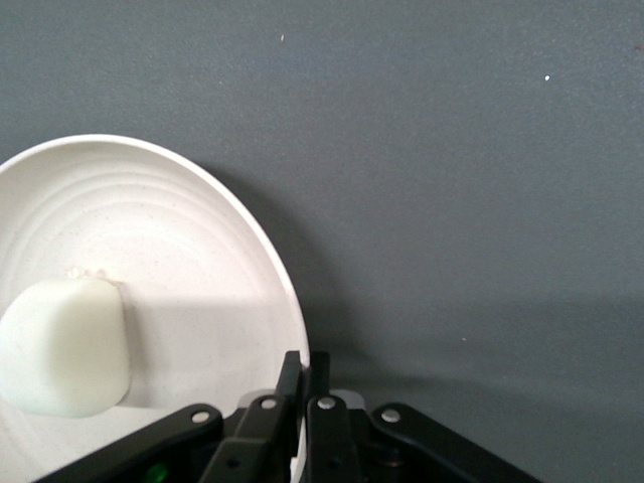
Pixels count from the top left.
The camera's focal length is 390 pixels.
the depth at the spot at 202,67? Round it.
Answer: The estimated depth of the spot at 202,67 from the camera is 7 inches.
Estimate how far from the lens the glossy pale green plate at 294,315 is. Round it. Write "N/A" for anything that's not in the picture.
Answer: N/A
need distance the plate at 182,231 to the spot at 253,134
Round it. Write "N/A" for anything that's not in the picture.
Answer: The real-world distance between the plate at 182,231 and the spot at 253,134 is approximately 2 inches.
Depth reading at the spot at 538,331? Round it.
Answer: The estimated depth of the spot at 538,331 from the camera is 6 inches.
